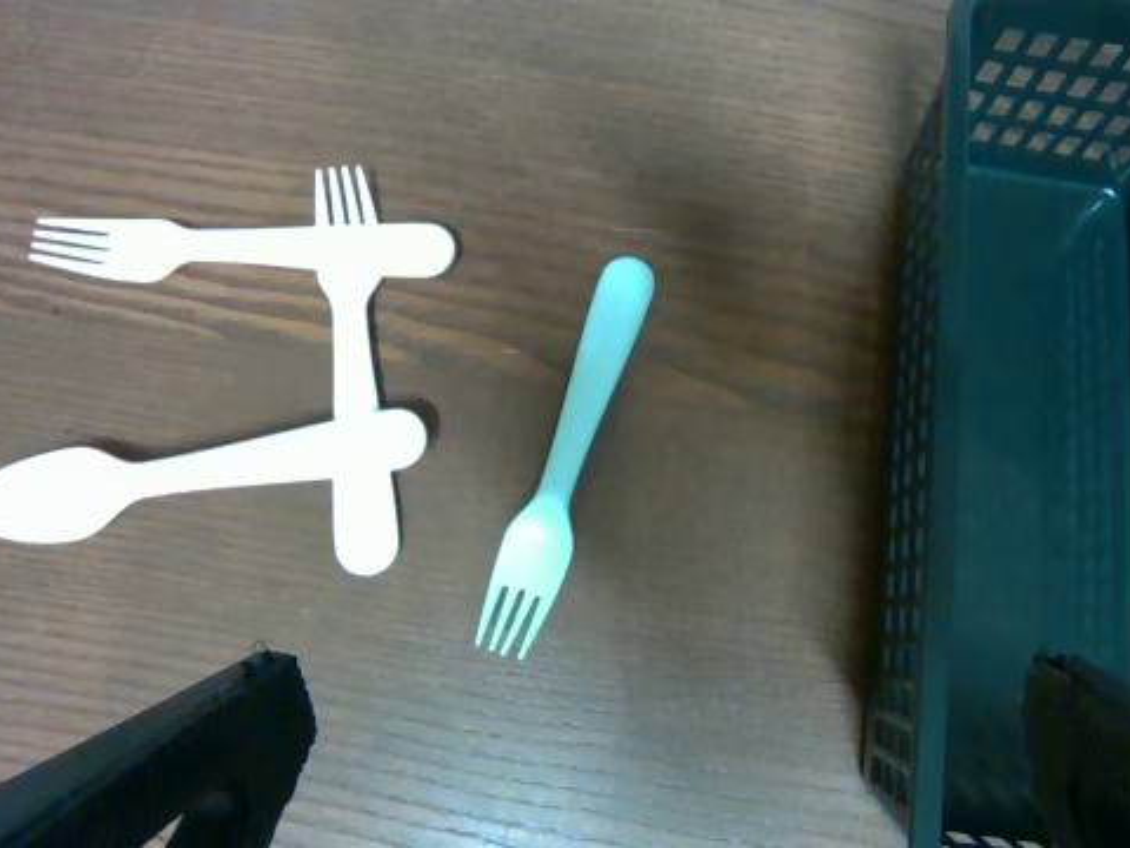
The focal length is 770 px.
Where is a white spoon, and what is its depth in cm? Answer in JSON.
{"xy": [52, 495], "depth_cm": 27.0}
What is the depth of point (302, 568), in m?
0.278
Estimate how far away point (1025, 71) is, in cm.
28.6
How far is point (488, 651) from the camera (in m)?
0.275
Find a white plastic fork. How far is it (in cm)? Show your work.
Position in the image: (111, 248)
Endpoints: (31, 248), (455, 256)
Size in the image = √((455 - 31)² + (256 - 248)²) = 424 px
Real size ≈ 16.9 cm
Depth = focal length × real size / size in the image = 770 × 16.9 / 424 = 30.7 cm
